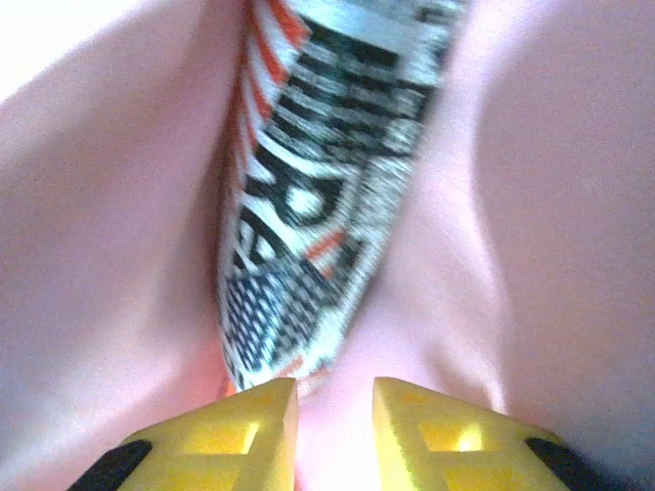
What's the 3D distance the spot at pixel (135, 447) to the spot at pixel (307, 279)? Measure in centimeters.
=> 3.8 centimeters
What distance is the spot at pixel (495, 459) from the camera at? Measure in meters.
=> 0.058 meters
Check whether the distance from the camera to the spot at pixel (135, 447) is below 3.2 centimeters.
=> Nope
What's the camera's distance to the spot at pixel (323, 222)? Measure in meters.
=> 0.065 meters
